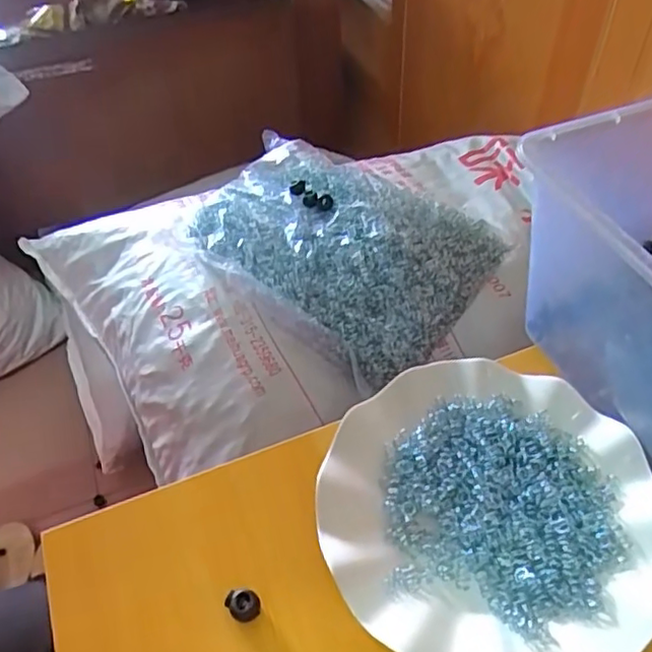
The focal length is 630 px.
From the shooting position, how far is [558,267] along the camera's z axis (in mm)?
407

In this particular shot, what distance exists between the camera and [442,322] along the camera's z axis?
0.534 m

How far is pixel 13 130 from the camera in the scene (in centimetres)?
112.6

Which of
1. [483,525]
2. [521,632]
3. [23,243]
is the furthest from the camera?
[23,243]

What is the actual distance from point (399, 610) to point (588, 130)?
28.5 centimetres

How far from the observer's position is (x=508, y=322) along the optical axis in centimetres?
60.7

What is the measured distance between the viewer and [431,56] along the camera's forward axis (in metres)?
1.063

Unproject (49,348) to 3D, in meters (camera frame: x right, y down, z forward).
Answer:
(-0.462, 0.038, 1.053)

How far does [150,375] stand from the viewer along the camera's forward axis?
1.846 ft

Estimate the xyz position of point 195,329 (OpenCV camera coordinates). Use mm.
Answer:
(-115, 3, 555)

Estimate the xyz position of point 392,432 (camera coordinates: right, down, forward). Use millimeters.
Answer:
(40, 64, 380)

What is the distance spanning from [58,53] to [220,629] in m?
0.940

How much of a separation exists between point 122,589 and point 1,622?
0.365 feet

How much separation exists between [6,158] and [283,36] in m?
0.576

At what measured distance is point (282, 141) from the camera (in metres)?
0.618

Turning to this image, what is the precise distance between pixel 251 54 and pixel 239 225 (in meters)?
0.640

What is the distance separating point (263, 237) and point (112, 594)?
0.316 m

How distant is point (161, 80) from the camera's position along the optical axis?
3.517 feet

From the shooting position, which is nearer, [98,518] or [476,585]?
[476,585]

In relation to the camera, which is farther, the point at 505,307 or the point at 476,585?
the point at 505,307

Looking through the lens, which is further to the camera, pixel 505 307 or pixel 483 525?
pixel 505 307

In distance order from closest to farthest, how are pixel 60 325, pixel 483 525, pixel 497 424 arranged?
pixel 483 525
pixel 497 424
pixel 60 325

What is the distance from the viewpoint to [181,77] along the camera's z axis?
108.8 centimetres
